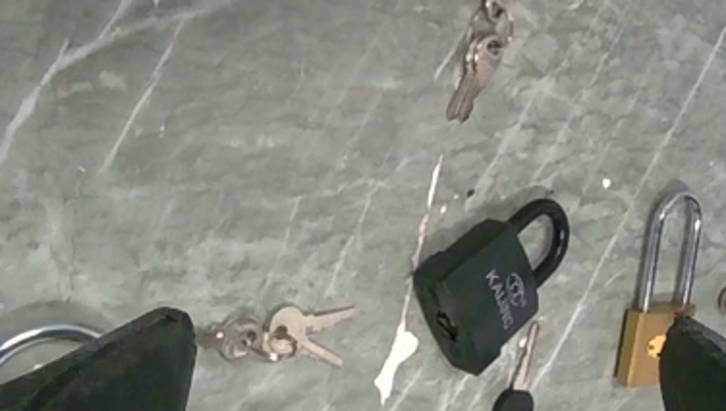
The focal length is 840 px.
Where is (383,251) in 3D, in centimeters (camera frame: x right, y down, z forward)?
(1.0, 2.0, 36.2)

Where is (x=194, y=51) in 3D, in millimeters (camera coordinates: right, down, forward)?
(-57, -53, 297)

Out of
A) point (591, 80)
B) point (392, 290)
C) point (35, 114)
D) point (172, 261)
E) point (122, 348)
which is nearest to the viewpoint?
point (122, 348)

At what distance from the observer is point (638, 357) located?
0.464 meters

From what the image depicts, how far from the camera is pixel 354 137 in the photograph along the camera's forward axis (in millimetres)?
342

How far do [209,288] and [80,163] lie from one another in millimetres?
67

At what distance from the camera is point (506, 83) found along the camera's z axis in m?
0.382

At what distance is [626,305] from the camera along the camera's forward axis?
1.532 feet

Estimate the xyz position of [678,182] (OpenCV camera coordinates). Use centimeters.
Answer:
(18.6, -1.4, 47.4)

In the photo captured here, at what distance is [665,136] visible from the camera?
458 mm

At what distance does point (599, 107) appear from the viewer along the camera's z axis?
42.0cm

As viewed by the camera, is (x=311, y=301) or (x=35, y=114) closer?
(x=35, y=114)

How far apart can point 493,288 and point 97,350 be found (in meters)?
0.263

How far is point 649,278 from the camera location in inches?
18.33

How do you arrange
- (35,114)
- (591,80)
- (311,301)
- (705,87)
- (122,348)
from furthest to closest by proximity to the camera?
(705,87)
(591,80)
(311,301)
(35,114)
(122,348)

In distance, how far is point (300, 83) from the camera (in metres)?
0.323

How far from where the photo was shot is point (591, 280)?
0.446 meters

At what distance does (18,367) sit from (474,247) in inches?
7.23

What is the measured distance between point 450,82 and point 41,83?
0.166 meters

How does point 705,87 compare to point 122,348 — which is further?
point 705,87

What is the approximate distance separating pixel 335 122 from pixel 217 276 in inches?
2.96

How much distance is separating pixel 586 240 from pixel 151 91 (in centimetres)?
24.5

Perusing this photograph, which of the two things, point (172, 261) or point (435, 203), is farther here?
point (435, 203)
